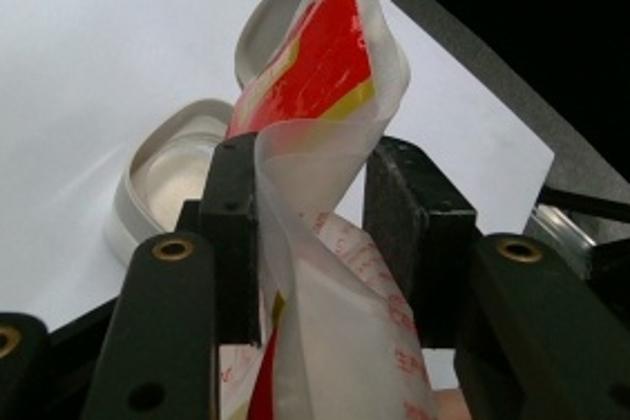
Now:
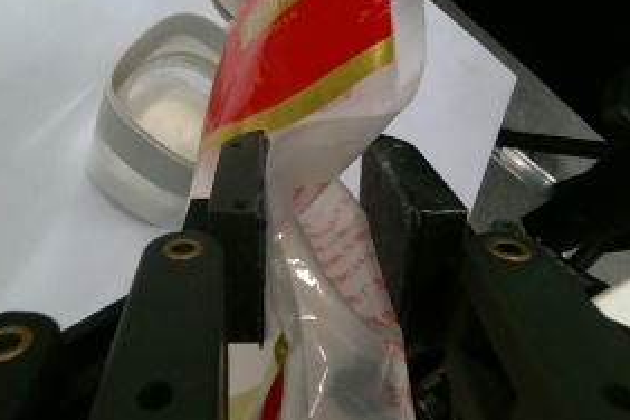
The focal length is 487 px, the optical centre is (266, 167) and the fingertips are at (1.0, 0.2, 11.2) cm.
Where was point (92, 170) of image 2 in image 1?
[109, 233]
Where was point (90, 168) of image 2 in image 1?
[107, 231]
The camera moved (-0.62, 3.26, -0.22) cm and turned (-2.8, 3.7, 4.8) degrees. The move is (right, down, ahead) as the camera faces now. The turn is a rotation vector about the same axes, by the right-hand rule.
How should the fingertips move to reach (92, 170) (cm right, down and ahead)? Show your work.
In image 1: (109, 233)
Lens distortion: small
With the camera's turn undone = (109, 233) rotated by (2.8, -3.7, -4.8) degrees = (80, 225)
Disparity in y = 225 - 170 = 55 px
Pixels from centre = 225 - 167 = 58 px
Depth = (focal length * move down - pixels from centre * move ahead) / disparity = (487 * 3.26 - 58 * (-0.22)) / 55 = (1587.62 - (-12.76)) / 55 = 1600.38 / 55 = 29.1 cm
Right of the camera = (x - centre x) * depth / focal length = (92 - 266) * 29.1 / 487 = -10.4 cm
Down from the camera = (y - centre y) * depth / focal length = (170 - 167) * 29.1 / 487 = 0.2 cm
Offset = (right, down, depth) - fingertips = (-10.4, 0.2, 29.1) - (1.0, 0.2, 11.2) = (-11.4, 0.0, 17.9) cm
Would the fingertips close on that exact spot? no
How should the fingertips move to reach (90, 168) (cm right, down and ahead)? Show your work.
In image 1: (107, 231)
Lens distortion: small
With the camera's turn undone = (107, 231) rotated by (2.8, -3.7, -4.8) degrees = (78, 223)
Disparity in y = 223 - 168 = 55 px
Pixels from centre = 223 - 167 = 56 px
Depth = (focal length * move down - pixels from centre * move ahead) / disparity = (487 * 3.26 - 56 * (-0.22)) / 55 = (1587.62 - (-12.32)) / 55 = 1599.94 / 55 = 29.1 cm
Right of the camera = (x - centre x) * depth / focal length = (90 - 266) * 29.1 / 487 = -10.5 cm
Down from the camera = (y - centre y) * depth / focal length = (168 - 167) * 29.1 / 487 = 0.1 cm
Offset = (right, down, depth) - fingertips = (-10.5, 0.1, 29.1) - (1.0, 0.2, 11.2) = (-11.5, -0.1, 17.9) cm
Would the fingertips close on that exact spot? no
